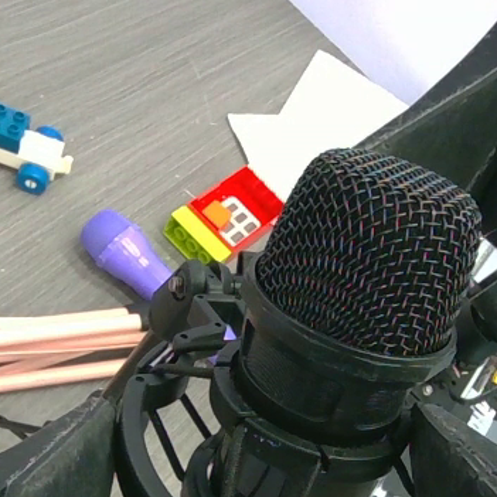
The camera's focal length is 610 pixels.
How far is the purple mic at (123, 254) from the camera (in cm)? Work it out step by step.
Actual size: about 4.4 cm
Opposite edges: (107, 271), (143, 235)
Size in pixels = sqrt((143 - 107)^2 + (271 - 235)^2) = 51 px
Distance = focal length * actual size / size in pixels = 610 * 4.4 / 51 = 52.6 cm
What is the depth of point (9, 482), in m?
0.089
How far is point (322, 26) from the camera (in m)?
0.870
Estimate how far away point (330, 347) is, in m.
0.119
